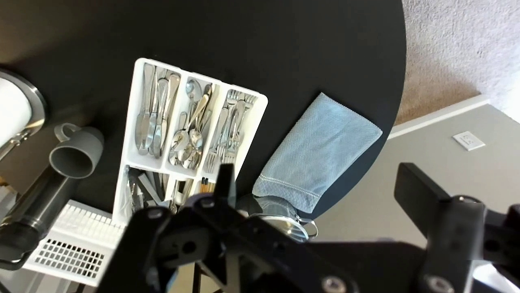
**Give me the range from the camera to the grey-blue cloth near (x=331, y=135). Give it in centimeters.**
77.9 centimeters

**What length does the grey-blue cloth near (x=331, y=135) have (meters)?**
0.307 meters

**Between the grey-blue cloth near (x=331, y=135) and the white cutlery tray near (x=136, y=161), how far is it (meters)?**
0.501 meters

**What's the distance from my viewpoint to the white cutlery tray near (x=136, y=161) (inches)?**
29.3 inches

